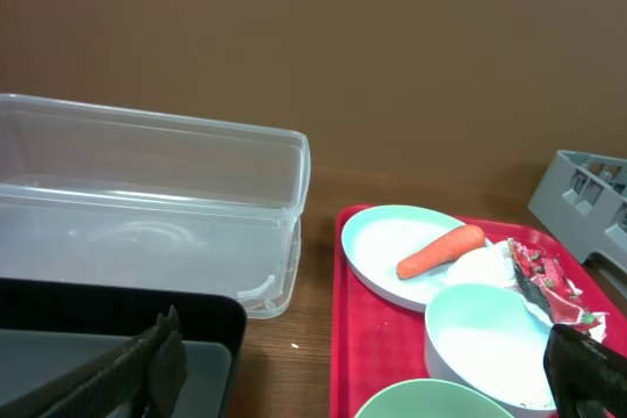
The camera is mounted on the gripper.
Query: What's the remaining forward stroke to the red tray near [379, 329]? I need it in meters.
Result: 0.180m in the pointing direction.
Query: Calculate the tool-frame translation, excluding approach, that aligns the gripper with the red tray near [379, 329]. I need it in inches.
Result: You'd move 0.5in to the right and 6.6in down.
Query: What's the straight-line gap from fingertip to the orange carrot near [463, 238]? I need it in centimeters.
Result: 34.7cm in a straight line.
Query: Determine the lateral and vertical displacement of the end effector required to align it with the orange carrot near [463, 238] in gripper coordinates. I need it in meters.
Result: Go 0.111m to the right and 0.143m down.
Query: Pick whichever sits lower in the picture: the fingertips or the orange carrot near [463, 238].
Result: In the picture, the fingertips appear lower than the orange carrot near [463, 238].
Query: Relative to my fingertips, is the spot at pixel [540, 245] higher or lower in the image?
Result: The spot at pixel [540, 245] is higher in the image.
